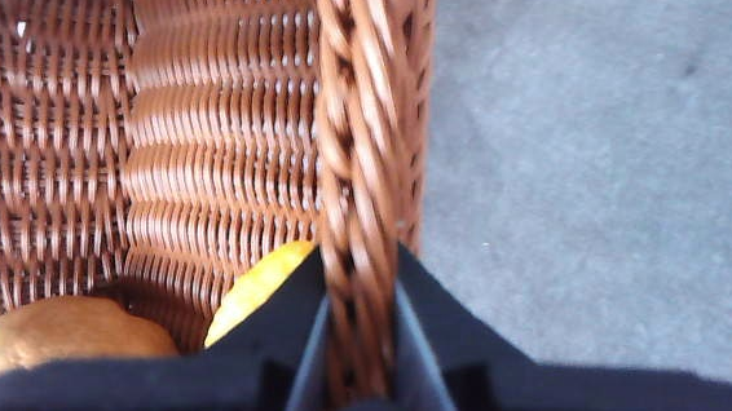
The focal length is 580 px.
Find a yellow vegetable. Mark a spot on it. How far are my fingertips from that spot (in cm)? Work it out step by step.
Where the fingertips would meet: pixel (366, 248), depth: about 13.4 cm
Yellow vegetable: pixel (251, 290), depth: about 16.9 cm
Ahead = object depth - fingertip depth = 16.9 - 13.4 = 3.5 cm
Right of the fingertips: about -3.3 cm
Down from the fingertips: about 1.9 cm
Distance = sqrt(ahead^2 + right^2 + down^2) = sqrt(3.5^2 + (-3.3)^2 + 1.9^2) = 5.2 cm
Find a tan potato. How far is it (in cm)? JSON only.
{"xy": [70, 326], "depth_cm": 21.7}
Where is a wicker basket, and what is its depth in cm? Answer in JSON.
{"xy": [189, 9], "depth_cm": 23.9}
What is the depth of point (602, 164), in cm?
24.9
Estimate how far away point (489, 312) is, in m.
0.273
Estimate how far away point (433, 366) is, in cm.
8.0
